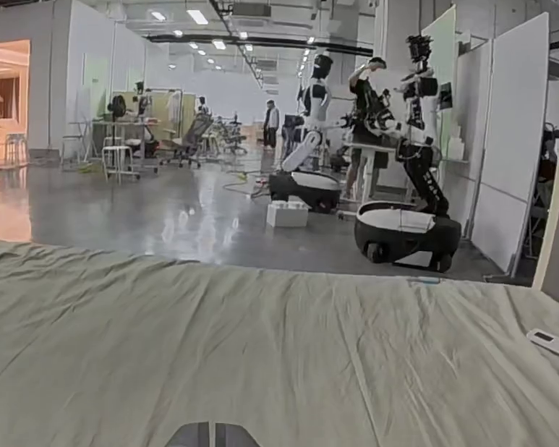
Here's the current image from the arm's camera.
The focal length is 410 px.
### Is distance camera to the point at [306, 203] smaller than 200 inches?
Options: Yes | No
Yes

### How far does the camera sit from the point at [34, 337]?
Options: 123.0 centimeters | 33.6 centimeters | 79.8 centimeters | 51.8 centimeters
51.8 centimeters

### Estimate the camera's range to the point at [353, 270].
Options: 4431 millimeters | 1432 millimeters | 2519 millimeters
2519 millimeters

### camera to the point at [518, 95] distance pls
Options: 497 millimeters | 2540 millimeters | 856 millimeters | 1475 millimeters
2540 millimeters

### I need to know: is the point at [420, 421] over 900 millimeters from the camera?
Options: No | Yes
No

